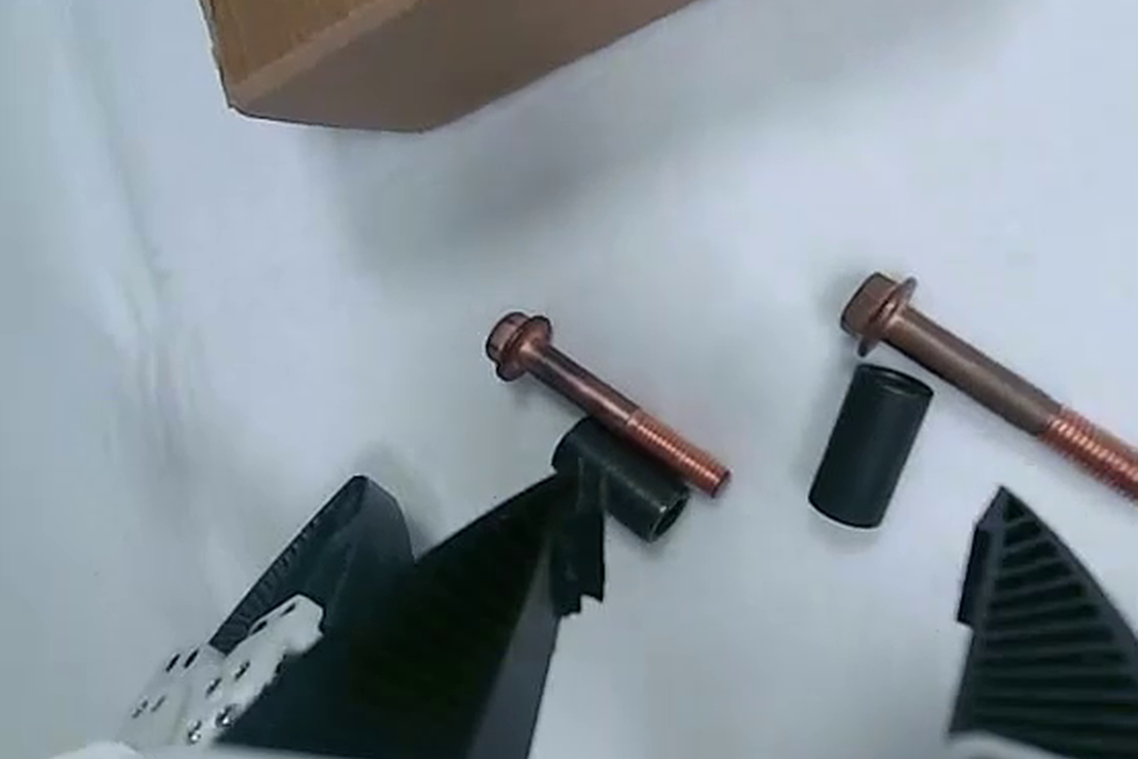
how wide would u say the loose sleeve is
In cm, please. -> 1.7
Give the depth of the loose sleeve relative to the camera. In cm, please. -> 19.9
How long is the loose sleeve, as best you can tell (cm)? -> 3.6
